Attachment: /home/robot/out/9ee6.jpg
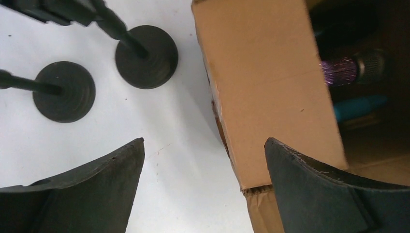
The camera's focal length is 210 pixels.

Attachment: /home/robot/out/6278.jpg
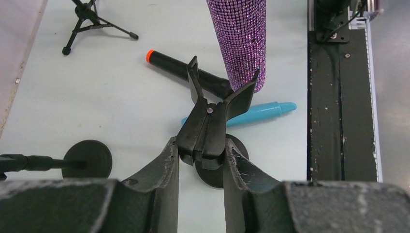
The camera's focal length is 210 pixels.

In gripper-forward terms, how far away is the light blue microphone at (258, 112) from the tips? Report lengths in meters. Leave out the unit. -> 0.196
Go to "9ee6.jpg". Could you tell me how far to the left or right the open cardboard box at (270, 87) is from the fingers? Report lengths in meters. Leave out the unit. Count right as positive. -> 0.070
